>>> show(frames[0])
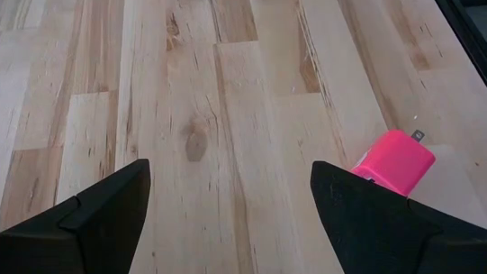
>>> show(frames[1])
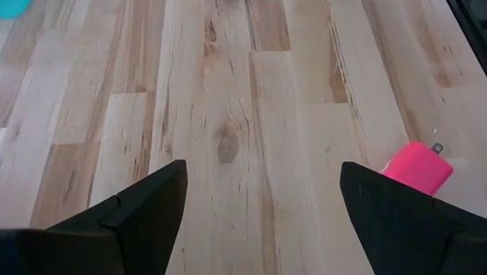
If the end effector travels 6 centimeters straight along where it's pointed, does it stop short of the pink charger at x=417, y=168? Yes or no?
Yes.
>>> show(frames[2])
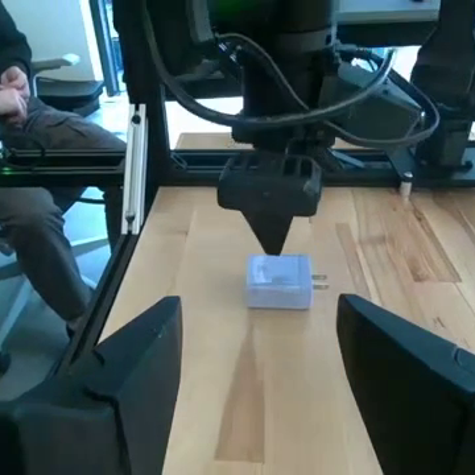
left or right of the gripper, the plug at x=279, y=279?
right
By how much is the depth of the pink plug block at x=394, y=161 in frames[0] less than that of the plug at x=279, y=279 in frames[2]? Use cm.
17.2
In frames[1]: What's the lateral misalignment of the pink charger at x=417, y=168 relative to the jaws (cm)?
right: 11.4
